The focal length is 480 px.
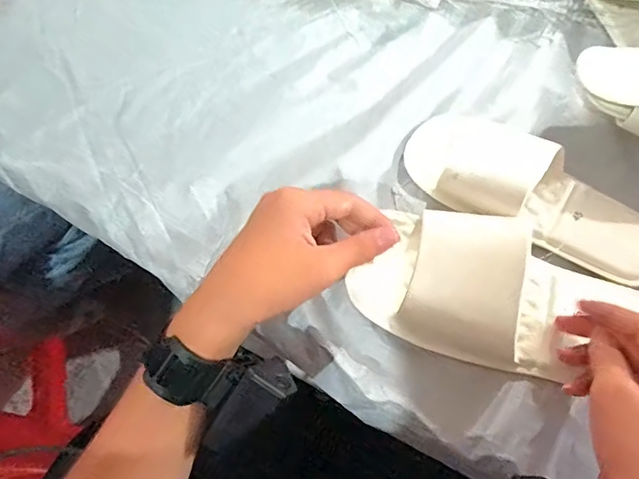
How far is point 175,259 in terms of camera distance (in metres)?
0.417

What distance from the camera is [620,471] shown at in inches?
10.67

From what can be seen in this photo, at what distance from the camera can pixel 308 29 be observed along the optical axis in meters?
0.513

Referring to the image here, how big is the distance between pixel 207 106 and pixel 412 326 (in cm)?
28.9

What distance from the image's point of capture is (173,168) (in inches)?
17.60

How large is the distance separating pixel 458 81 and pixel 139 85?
321 millimetres

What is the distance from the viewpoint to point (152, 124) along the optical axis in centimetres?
46.7

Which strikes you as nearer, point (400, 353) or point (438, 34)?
point (400, 353)

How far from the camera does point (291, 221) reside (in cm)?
31.6

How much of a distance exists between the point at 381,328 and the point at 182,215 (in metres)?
0.201

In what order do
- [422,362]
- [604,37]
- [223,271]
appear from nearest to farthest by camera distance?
[223,271]
[422,362]
[604,37]

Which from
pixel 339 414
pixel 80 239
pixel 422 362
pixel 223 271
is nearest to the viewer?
pixel 223 271

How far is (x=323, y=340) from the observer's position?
38.7 centimetres

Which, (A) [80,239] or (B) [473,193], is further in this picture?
(A) [80,239]

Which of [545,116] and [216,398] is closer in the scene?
[216,398]

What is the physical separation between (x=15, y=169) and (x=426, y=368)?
1.363 ft

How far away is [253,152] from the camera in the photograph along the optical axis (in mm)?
451

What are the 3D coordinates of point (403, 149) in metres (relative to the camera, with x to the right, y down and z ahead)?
(0.078, -0.084, 0.443)

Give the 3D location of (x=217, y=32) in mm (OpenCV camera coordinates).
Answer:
(-107, -219, 512)

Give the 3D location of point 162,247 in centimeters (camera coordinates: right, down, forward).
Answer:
(-13.5, 0.7, 42.0)

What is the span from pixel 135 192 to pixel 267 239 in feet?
0.609

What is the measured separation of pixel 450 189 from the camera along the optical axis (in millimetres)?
408

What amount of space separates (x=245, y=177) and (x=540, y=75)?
0.325 meters
